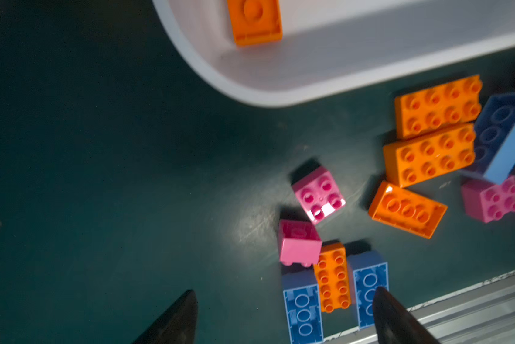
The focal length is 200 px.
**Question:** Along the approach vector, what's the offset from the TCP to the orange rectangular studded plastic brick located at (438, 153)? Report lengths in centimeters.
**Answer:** 9.2 cm

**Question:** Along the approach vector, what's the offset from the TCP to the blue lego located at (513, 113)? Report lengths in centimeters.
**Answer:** 9.9 cm

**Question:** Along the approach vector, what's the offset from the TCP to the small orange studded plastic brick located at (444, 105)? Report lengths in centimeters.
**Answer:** 10.9 cm

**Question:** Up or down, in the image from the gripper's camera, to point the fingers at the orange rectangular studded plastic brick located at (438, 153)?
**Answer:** Up

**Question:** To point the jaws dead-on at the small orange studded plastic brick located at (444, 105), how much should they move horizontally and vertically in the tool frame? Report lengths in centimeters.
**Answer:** Right by 13.1 cm and up by 6.3 cm

